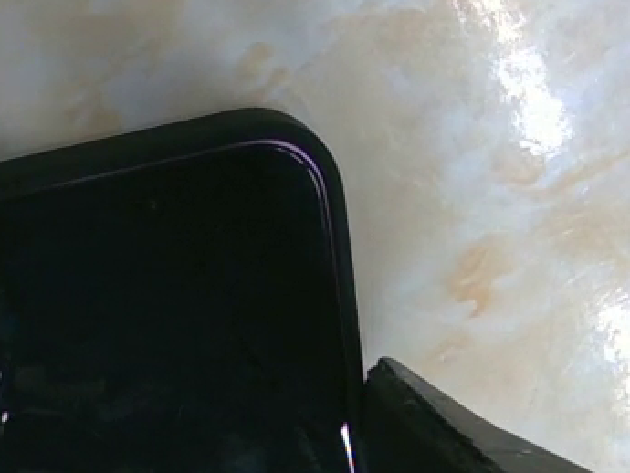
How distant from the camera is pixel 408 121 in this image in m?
0.14

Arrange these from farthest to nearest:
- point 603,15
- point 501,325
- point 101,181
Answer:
point 501,325
point 603,15
point 101,181

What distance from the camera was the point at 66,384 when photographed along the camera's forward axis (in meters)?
0.13

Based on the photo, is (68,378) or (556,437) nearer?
(68,378)

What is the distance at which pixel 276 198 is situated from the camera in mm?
130

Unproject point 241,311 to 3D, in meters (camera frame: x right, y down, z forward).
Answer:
(-0.013, 0.013, 0.135)

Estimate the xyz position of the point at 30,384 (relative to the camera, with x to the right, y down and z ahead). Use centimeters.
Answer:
(-5.0, 2.6, 13.1)

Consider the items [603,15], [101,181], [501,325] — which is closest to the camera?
[101,181]

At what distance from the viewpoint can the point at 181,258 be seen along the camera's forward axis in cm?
12.9

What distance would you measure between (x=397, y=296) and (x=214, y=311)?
39 mm

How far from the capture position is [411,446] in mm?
118

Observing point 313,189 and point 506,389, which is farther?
point 506,389

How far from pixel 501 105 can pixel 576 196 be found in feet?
0.08

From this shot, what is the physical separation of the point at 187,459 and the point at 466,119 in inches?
3.07

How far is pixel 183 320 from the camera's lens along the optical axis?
0.13m

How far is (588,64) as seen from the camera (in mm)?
146

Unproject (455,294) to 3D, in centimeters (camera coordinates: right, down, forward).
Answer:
(2.6, 1.1, 15.8)

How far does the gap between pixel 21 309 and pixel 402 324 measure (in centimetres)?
7.3

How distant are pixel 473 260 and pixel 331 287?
0.03 meters

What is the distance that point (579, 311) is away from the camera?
0.17 meters

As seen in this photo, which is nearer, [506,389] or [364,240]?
[364,240]

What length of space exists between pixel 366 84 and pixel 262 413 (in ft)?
0.20

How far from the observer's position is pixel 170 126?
13.1 centimetres
